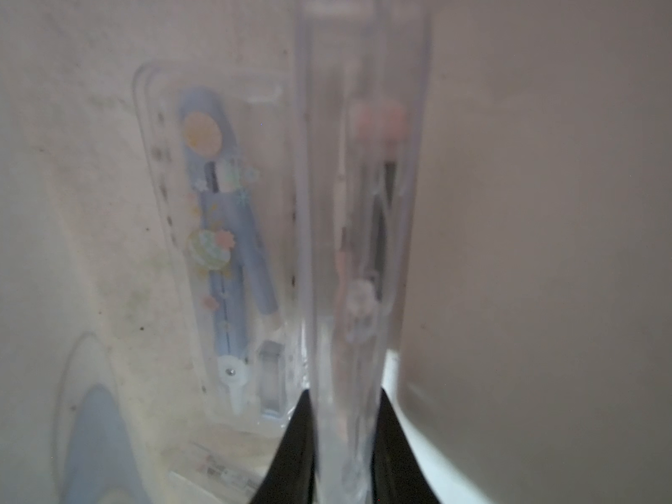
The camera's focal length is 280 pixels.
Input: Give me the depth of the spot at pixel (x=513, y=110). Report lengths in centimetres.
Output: 5.4 centimetres, roughly.
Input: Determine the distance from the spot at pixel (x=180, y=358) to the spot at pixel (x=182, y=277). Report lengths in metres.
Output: It's about 0.043 metres.
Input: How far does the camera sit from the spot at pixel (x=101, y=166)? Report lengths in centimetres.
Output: Estimated at 10.3 centimetres.
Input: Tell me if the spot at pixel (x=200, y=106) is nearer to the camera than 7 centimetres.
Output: No
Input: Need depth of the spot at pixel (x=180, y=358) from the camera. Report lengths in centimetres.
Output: 13.2 centimetres.
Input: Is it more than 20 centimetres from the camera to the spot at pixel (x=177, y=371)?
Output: No
